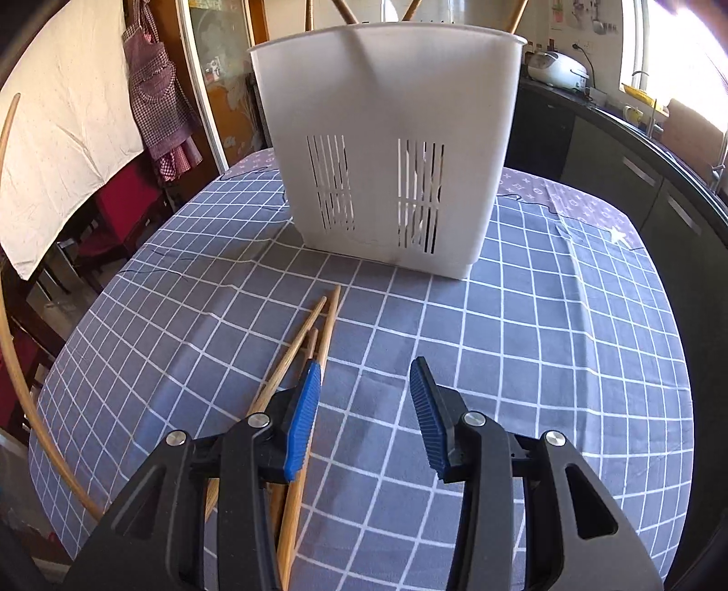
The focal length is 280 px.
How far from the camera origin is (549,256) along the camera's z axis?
0.643ft

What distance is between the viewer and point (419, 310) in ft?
0.57

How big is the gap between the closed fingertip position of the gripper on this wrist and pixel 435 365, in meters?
0.04

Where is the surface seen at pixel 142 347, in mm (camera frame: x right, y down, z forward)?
(-174, 37, 169)

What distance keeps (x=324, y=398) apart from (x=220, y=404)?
0.208 feet

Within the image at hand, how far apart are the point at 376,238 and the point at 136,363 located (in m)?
0.20

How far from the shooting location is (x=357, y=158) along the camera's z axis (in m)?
0.14

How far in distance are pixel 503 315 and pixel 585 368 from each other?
2.72 inches

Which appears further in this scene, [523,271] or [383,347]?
[523,271]

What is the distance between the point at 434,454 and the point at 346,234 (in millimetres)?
152

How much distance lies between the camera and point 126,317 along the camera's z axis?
0.625 ft

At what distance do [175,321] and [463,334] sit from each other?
207 millimetres

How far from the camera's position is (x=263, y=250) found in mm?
222

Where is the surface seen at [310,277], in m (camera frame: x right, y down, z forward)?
(-0.037, -0.016, 0.198)

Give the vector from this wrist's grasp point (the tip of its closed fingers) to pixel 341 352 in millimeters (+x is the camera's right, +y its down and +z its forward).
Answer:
(-13, -6, 30)

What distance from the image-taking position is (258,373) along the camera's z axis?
0.15 metres

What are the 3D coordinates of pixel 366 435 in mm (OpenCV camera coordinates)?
(2, 68, 128)

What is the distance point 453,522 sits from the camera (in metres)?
0.10

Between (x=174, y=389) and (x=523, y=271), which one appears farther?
(x=523, y=271)

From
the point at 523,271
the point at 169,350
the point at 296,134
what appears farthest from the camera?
the point at 523,271

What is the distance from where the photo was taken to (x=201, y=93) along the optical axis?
28.37 inches

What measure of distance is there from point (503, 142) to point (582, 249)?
0.17 meters

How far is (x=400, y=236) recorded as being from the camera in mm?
173

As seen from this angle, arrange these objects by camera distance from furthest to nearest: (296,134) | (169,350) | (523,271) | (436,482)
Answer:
(523,271), (169,350), (296,134), (436,482)

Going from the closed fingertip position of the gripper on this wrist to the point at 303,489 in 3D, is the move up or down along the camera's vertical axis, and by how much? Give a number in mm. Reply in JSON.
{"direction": "down", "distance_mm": 56}

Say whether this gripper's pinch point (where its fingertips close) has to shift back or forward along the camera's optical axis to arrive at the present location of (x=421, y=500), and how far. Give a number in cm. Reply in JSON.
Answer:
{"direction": "back", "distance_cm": 2.4}

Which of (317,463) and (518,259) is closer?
(317,463)
